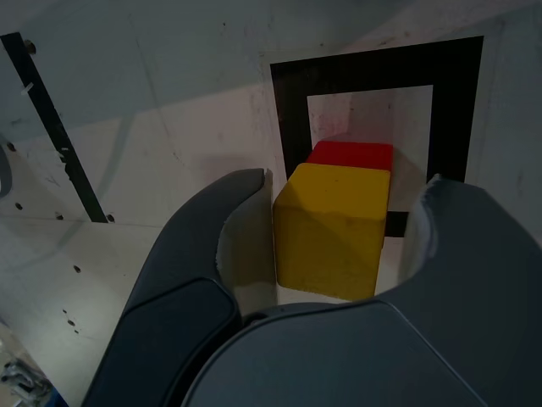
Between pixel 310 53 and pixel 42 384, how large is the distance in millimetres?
3521

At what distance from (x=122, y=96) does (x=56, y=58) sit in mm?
53

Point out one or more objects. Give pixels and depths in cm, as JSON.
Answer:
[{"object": "yellow cube", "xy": [334, 230], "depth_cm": 11.3}, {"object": "red cube", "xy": [351, 154], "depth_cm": 16.4}]

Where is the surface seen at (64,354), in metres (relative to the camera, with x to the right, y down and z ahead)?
(-0.295, 0.217, 0.473)

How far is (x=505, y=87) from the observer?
5.74 inches

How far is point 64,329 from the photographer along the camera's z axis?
1.414 feet

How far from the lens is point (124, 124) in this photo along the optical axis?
0.226 meters

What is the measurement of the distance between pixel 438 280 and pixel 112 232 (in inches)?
11.25

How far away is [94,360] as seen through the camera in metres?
0.450

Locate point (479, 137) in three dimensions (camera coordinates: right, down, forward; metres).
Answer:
(0.102, -0.032, 0.159)

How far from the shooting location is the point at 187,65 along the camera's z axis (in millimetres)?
190

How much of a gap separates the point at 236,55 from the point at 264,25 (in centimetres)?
2.2

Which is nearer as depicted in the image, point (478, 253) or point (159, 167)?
point (478, 253)

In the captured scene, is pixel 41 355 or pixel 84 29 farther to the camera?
pixel 41 355

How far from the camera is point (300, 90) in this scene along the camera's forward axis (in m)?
0.176

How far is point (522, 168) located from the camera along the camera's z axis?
0.159 meters

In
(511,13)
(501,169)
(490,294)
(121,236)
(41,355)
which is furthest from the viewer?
(41,355)

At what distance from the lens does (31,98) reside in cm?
24.4
